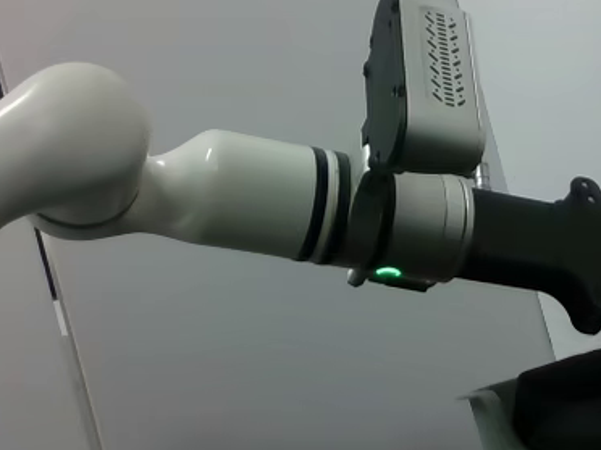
Along the camera's viewing axis, the point at (225,91) is 72.0 centimetres out.
In this image, the depth of the point at (228,100) is roughly 71.9 centimetres.
The range from the camera to the point at (207,92) is 71.4 centimetres.
Relative to the camera, the point at (154,289) sits at a depth of 66.7 centimetres.
The range from the camera to the point at (336,279) is 72.7 centimetres.
In camera coordinates, the point at (383,371) has a depth of 72.7 centimetres.
Between the point at (228,100) and the point at (49,418), the distance is 25.4 centimetres.
